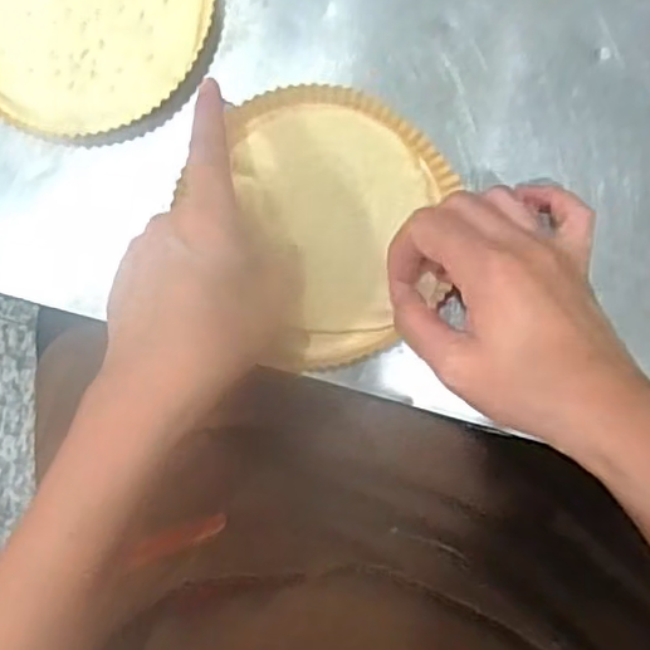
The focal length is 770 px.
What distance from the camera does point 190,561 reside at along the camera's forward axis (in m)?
0.400

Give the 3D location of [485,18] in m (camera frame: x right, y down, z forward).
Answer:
(0.082, -0.163, 0.434)

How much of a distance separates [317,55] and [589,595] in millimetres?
362

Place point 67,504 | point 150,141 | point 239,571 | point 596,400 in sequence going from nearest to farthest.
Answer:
point 67,504
point 596,400
point 239,571
point 150,141

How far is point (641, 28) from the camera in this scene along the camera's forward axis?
43.3 cm

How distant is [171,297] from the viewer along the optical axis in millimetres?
314

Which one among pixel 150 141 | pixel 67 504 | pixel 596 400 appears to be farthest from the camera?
pixel 150 141

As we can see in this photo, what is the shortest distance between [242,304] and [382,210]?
0.133 metres

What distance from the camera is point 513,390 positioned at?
34.4 centimetres

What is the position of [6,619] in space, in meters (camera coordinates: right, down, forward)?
(-0.127, 0.118, 0.292)

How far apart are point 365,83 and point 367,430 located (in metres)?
0.290

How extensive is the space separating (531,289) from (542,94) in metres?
0.143

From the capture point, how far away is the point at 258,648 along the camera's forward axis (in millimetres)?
357

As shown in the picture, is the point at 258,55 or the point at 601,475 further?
the point at 258,55

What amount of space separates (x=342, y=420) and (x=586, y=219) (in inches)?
11.05

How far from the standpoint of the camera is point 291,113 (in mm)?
426

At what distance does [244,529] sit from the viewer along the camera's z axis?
430mm

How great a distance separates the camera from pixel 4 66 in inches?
16.53

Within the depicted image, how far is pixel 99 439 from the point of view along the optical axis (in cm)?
30.3

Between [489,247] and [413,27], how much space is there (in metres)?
0.151

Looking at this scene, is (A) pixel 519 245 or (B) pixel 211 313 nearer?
(B) pixel 211 313

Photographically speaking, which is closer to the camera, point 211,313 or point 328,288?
point 211,313

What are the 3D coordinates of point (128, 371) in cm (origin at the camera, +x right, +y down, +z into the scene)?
(-8.0, 1.9, 30.6)
